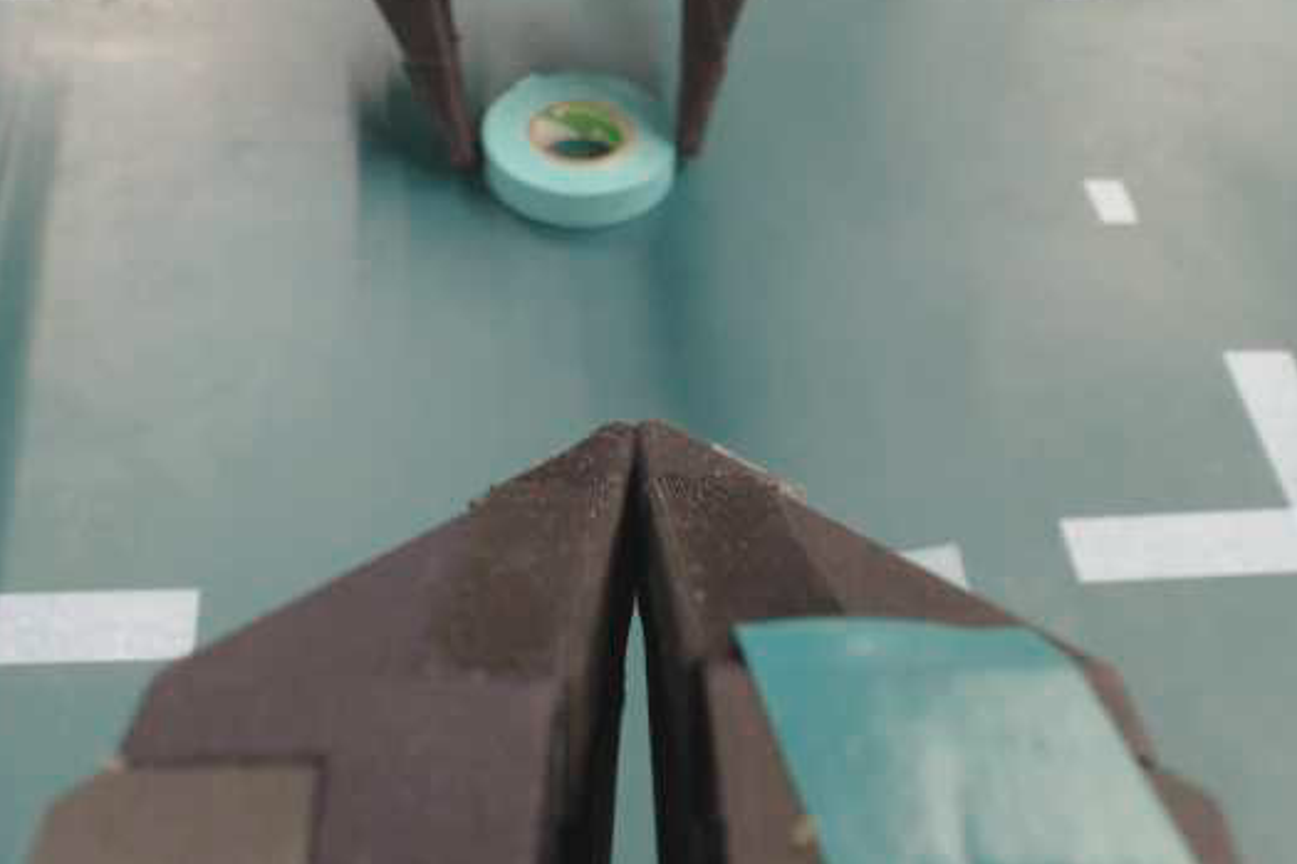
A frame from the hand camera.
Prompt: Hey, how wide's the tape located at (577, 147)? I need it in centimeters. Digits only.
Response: 5.0

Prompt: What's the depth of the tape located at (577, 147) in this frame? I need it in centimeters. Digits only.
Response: 43.0

